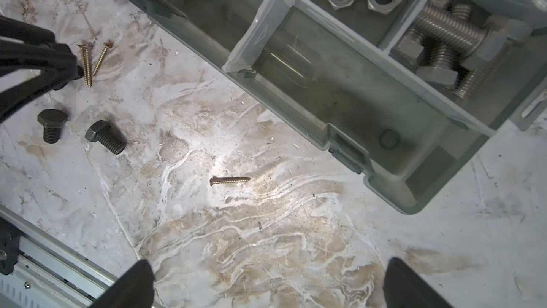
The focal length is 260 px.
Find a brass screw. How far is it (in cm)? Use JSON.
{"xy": [215, 179], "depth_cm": 25.2}
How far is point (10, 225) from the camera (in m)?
0.34
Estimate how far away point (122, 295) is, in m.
0.07
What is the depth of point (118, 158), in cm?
27.7
